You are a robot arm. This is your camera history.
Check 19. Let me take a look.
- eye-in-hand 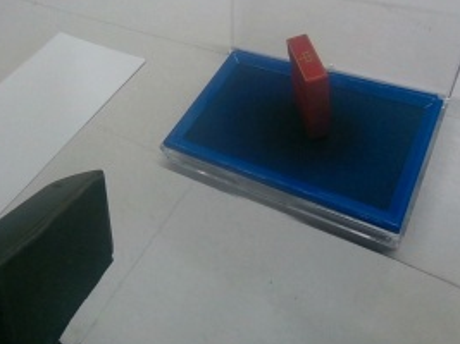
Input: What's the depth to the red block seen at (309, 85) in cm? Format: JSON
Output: {"result_cm": 16.3}
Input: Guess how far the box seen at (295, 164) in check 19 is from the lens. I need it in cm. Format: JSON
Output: {"result_cm": 18.8}
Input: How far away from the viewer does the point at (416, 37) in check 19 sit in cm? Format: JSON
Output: {"result_cm": 22.4}
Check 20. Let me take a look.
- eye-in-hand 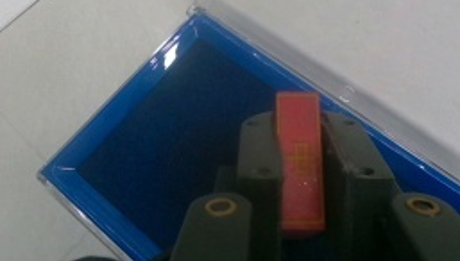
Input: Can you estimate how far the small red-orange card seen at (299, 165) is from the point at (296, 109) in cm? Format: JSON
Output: {"result_cm": 1.6}
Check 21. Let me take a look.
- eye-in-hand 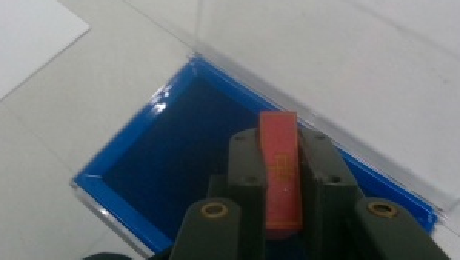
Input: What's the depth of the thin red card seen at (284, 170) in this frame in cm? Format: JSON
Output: {"result_cm": 9.4}
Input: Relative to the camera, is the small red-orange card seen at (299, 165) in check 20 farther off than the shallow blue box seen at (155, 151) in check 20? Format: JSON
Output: {"result": false}
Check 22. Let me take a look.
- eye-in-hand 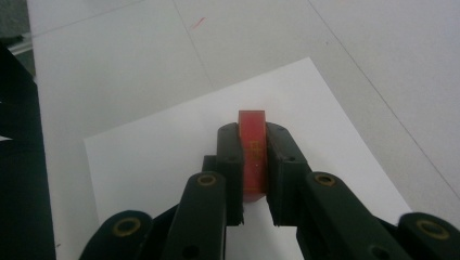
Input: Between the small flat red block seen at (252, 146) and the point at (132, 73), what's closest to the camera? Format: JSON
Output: {"result": "small flat red block seen at (252, 146)"}
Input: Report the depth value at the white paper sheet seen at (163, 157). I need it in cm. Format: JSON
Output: {"result_cm": 13.3}
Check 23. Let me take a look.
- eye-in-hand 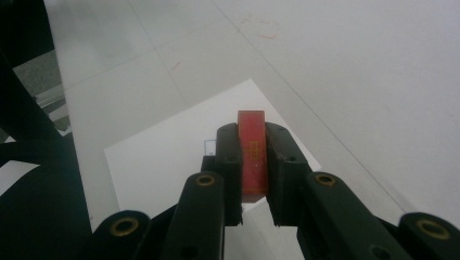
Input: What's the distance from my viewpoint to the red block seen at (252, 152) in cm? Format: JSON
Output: {"result_cm": 9.5}
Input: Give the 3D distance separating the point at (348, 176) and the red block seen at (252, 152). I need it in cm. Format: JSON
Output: {"result_cm": 11.3}
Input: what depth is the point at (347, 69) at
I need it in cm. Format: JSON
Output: {"result_cm": 22.0}
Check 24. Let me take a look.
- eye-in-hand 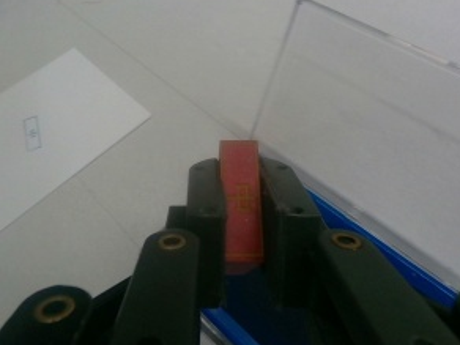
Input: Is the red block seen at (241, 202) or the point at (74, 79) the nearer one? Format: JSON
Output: {"result": "red block seen at (241, 202)"}
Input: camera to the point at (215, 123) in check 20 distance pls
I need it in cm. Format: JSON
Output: {"result_cm": 13.7}
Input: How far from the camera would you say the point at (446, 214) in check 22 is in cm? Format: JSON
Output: {"result_cm": 11.6}
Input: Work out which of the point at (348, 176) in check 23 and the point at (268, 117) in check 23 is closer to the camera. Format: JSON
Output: {"result": "point at (348, 176) in check 23"}
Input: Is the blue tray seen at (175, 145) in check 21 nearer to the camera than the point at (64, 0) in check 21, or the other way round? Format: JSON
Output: {"result": "blue tray seen at (175, 145) in check 21"}
